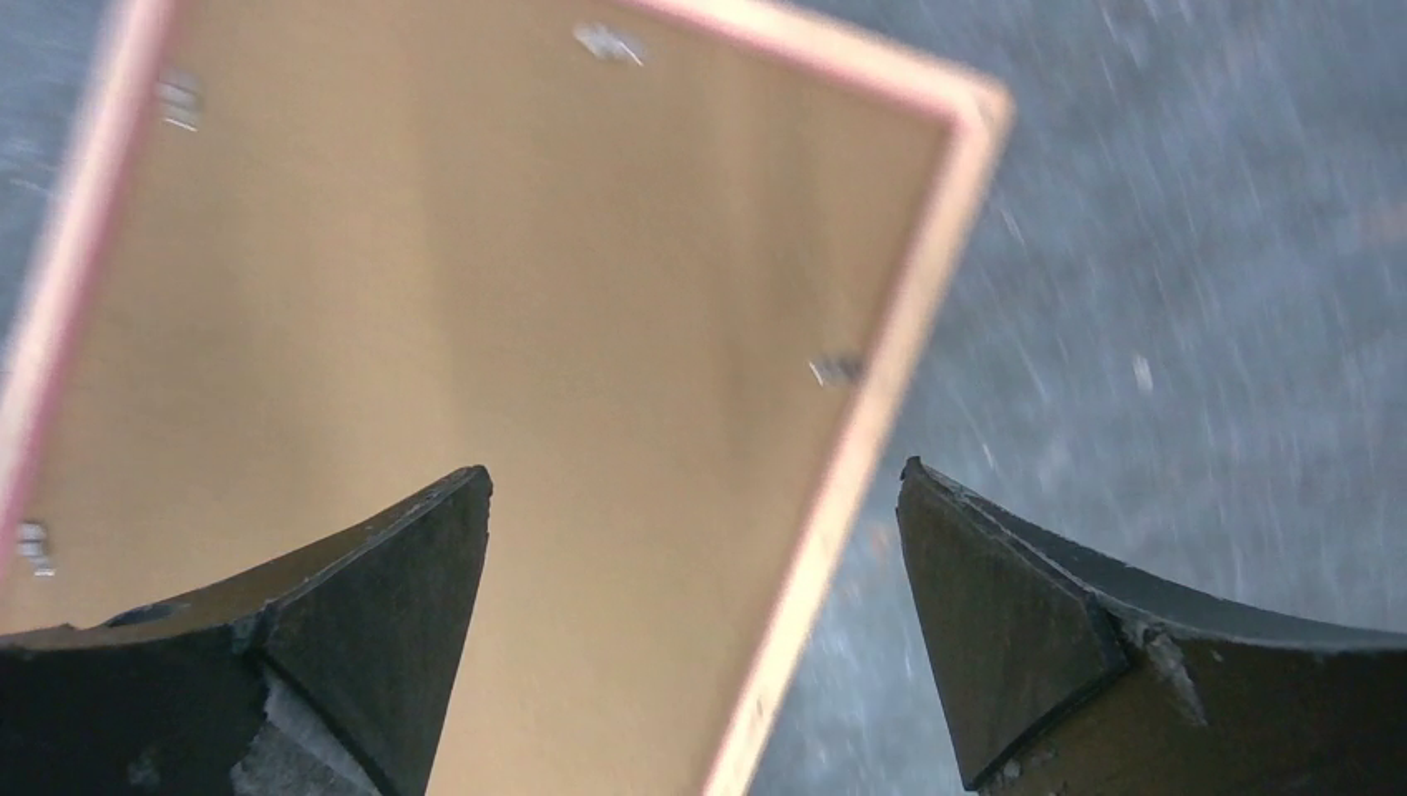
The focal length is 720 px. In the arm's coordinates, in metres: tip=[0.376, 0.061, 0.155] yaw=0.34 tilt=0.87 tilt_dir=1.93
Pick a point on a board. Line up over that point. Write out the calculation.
Board: pixel (510, 236)
Where the gripper would land: (704, 434)
Offset right in the picture ≈ -0.079 m
Offset up in the picture ≈ 0.081 m
Picture right, in the arm's axes = (cos(yaw), sin(yaw)) = (cos(0.34), sin(0.34)) = (0.943, 0.333)
Picture up, in the arm's axes = (-sin(yaw), cos(yaw)) = (-0.333, 0.943)
Move = offset right * picture right + offset up * picture up = -0.079 * (0.943, 0.333) + 0.081 * (-0.333, 0.943) = (-0.101, 0.050) m
Goal = tip + move = (0.376, 0.061) + (-0.101, 0.050) = (0.275, 0.111) m
Distance to move = sqrt((-0.101)^2 + 0.050^2) = 0.113 m
Lined up to begin with (within 0.02 m)? 0.113 >= 0.02, so no
